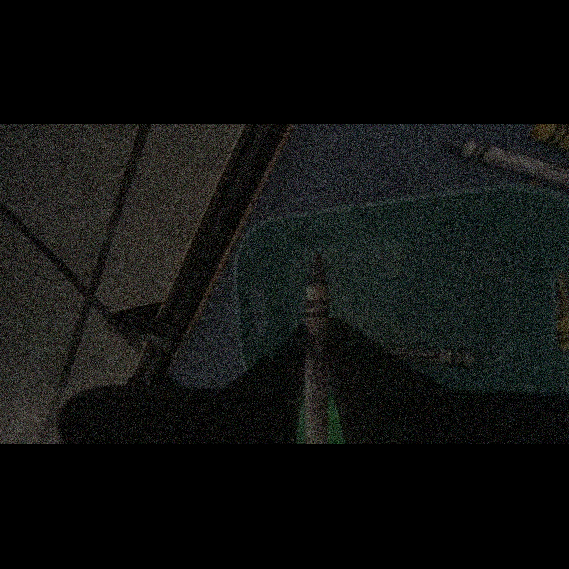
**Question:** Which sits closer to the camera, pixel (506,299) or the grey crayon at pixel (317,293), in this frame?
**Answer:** grey crayon at pixel (317,293)

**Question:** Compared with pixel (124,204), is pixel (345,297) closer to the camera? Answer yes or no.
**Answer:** Yes

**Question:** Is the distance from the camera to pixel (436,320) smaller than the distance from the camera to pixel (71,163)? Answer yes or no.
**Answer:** Yes

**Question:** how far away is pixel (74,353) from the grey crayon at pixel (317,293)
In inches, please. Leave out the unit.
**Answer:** 88.3

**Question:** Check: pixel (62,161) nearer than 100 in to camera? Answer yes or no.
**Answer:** Yes

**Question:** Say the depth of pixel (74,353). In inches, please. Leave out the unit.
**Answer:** 71.8

